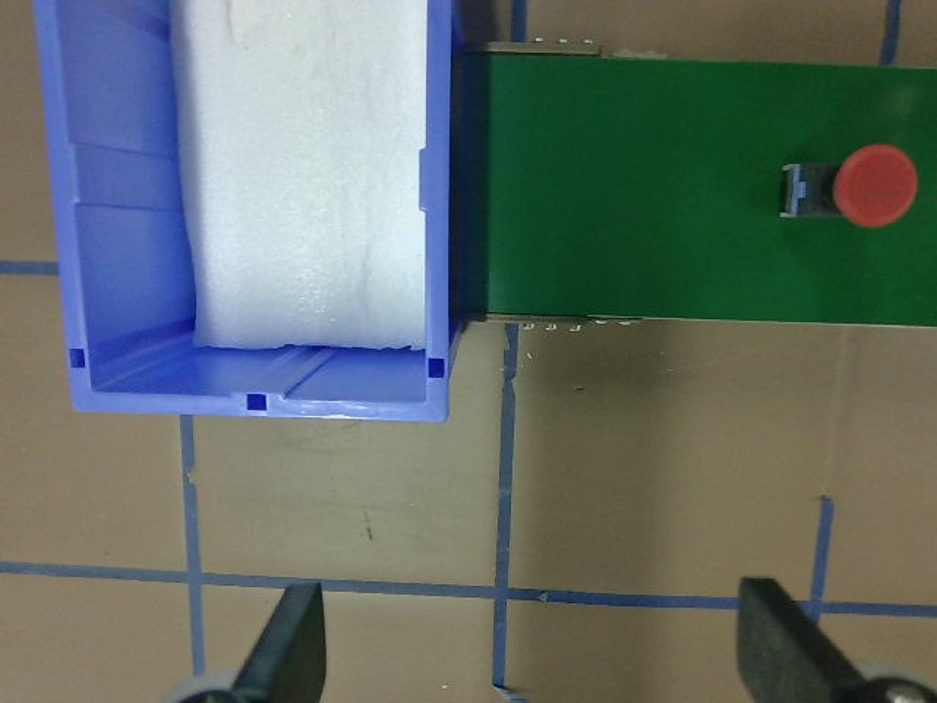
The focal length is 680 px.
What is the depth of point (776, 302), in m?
0.406
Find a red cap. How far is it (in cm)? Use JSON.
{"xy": [876, 182], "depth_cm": 33.6}
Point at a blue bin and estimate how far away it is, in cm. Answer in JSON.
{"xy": [125, 259], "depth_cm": 38.8}
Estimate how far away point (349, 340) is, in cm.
45.8
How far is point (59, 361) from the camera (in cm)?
50.6
